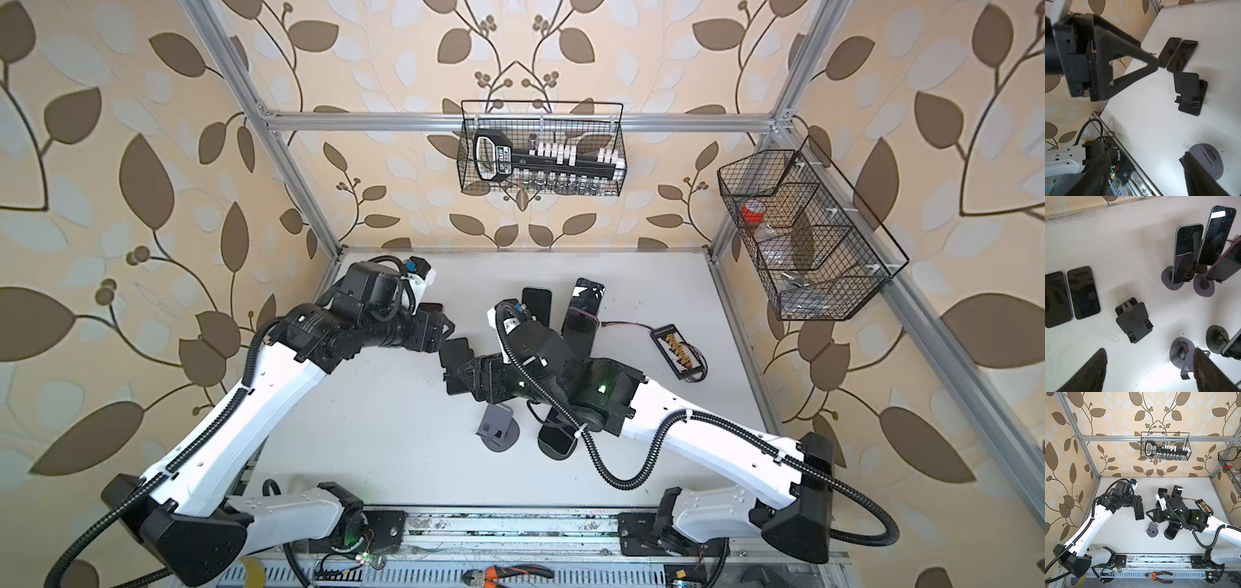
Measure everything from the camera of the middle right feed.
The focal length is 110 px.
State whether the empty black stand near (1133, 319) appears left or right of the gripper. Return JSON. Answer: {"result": "left"}
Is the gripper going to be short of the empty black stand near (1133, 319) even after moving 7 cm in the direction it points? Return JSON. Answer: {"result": true}
